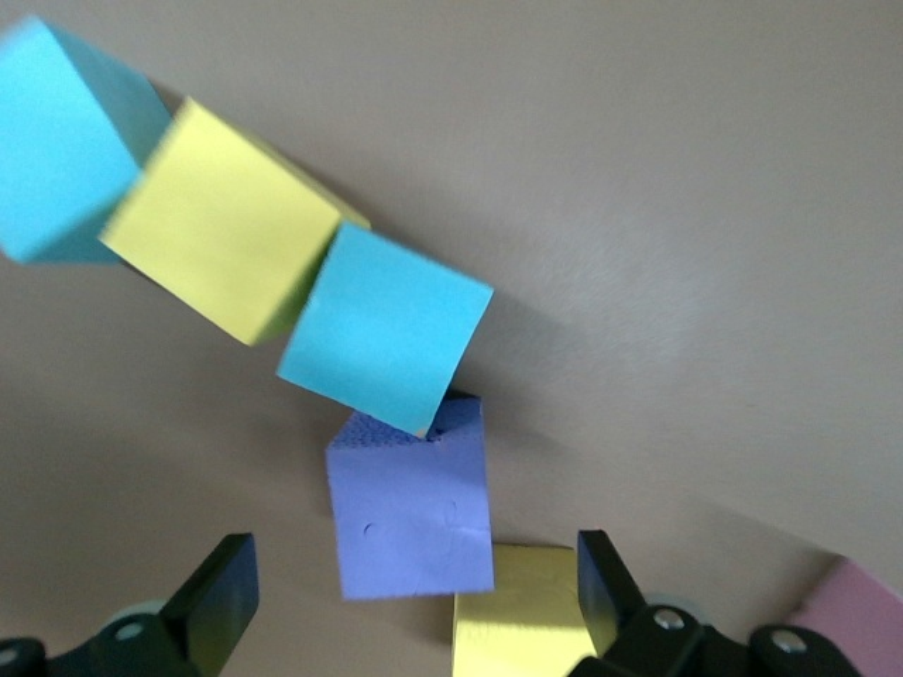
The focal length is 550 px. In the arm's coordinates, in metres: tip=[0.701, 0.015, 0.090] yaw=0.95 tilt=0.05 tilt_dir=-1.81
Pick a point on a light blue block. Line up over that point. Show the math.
Light blue block: pixel (57, 138)
Spot straight below the gripper: (430, 486)
Gap right in the image ≈ -0.126 m
Gap up in the image ≈ 0.126 m
Image right, in the arm's axes = (cos(yaw), sin(yaw)) = (cos(0.95), sin(0.95)) = (0.582, 0.813)
Image up, in the arm's axes = (-sin(yaw), cos(yaw)) = (-0.813, 0.582)
Move = gap right × image right + gap up × image up = -0.126 × (0.582, 0.813) + 0.126 × (-0.813, 0.582) = (-0.176, -0.029) m
New position = tip + move = (0.701, 0.015) + (-0.176, -0.029) = (0.525, -0.014) m
Length of the move = √((-0.176)² + (-0.029)²) = 0.178 m
Lined up before moving (within 0.02 m)? 0.178 ≥ 0.02, so no
